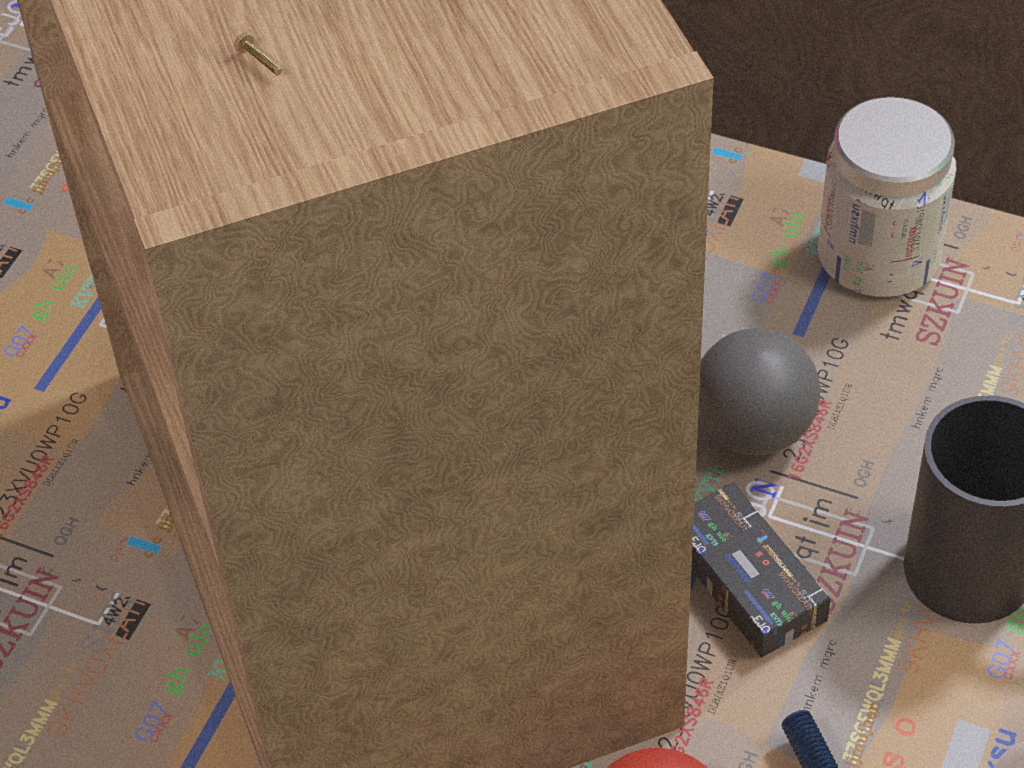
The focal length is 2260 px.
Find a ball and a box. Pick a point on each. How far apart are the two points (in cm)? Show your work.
Ball: at (757, 391), depth ≈ 115.3 cm
Box: at (753, 572), depth ≈ 112.9 cm
Difference in the image plane ≈ 9.0 cm
Depth difference = 115.3 - 112.9 = 2.4 cm
Straight-line distance = sqrt(difference in the image plane^2 + depth difference^2) = sqrt(9.0^2 + 2.4^2) = 9.3 cm
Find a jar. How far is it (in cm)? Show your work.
Position in the image: (886, 197)
Opposite edges: (875, 295), (899, 98)
Size in pixels = sqrt((899 - 875)^2 + (295 - 98)^2) = 198 px
Actual size ≈ 11.0 cm
Distance = focal length * actual size / size in pixels = 2260 * 11.0 / 198 = 125.6 cm
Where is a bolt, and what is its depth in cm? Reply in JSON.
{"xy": [248, 46], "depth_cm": 77.5}
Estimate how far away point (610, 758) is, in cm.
109.1
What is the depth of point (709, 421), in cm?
117.1
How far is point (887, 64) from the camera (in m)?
1.70
